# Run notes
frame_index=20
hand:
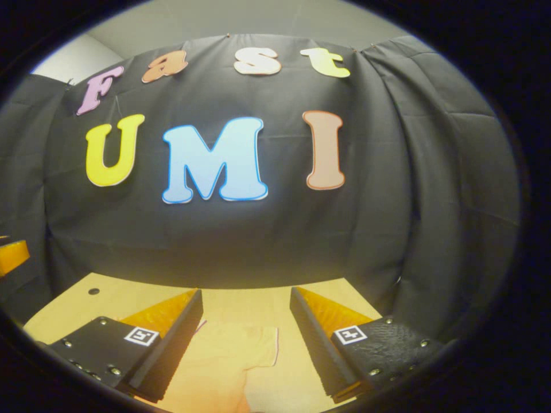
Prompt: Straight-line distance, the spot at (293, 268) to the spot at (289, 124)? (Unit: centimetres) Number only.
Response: 59.8

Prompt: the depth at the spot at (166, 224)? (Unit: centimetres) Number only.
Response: 55.4

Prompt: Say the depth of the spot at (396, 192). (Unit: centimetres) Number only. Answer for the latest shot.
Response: 64.9

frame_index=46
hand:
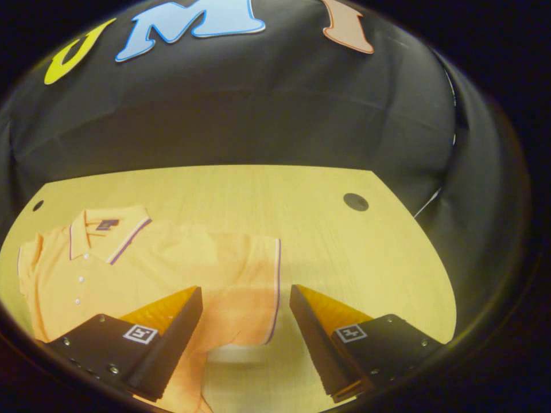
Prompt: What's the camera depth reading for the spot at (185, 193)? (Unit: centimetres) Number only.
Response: 32.2

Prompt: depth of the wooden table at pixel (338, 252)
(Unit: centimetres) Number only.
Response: 24.2

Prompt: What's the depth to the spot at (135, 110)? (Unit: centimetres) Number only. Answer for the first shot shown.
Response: 54.1

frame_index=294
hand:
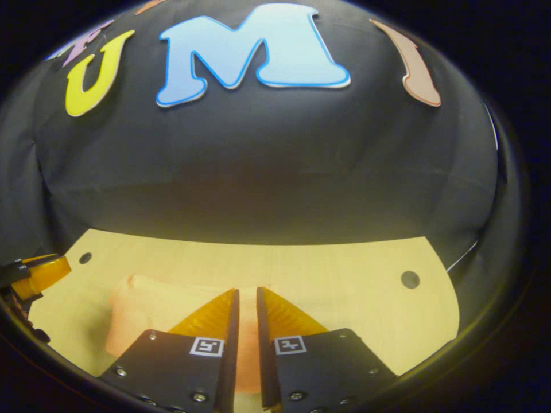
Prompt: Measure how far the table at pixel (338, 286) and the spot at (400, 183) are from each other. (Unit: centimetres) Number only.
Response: 27.6

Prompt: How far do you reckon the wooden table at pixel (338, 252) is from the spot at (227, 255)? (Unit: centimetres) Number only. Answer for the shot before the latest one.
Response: 15.1

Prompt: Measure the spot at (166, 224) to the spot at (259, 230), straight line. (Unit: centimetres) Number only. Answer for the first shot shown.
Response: 32.6

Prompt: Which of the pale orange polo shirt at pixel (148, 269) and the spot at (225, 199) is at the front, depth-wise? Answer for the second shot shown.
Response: pale orange polo shirt at pixel (148, 269)

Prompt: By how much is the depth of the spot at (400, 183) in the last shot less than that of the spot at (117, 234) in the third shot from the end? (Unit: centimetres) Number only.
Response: 17.7

